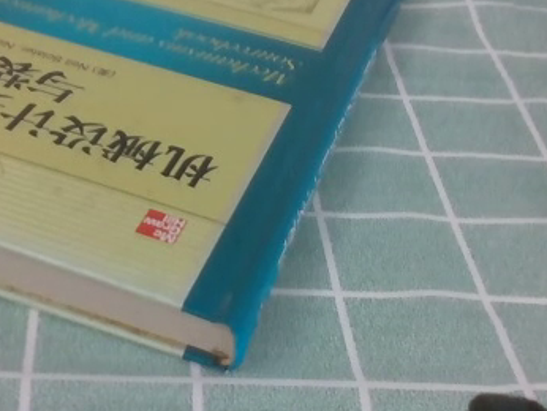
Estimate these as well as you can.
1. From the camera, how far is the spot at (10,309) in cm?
28.7 cm.
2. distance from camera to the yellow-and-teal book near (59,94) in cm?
34.0 cm.
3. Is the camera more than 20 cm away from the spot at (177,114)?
Yes.
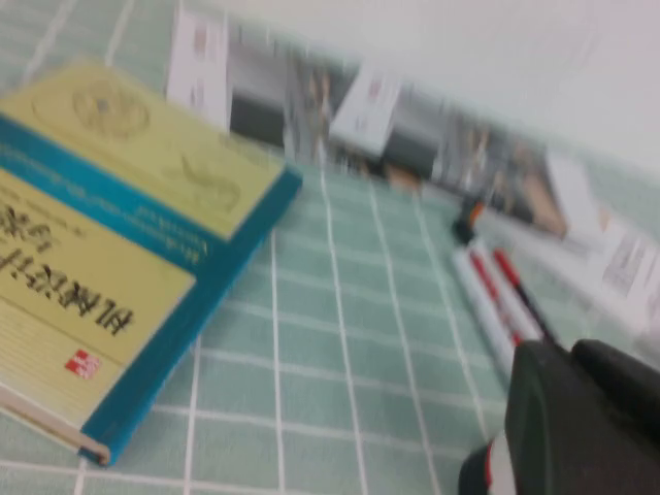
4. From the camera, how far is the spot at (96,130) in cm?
42.5 cm.
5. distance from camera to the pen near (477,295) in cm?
49.0 cm.
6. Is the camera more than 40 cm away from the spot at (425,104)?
Yes.
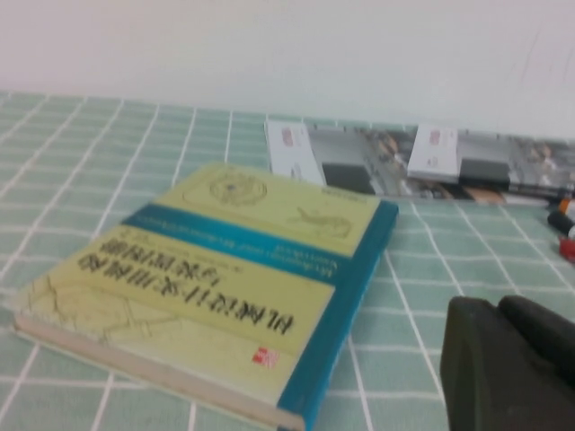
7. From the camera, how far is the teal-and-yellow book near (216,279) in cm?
37.0 cm.
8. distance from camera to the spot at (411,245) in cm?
48.0 cm.
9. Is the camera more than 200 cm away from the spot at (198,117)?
No.
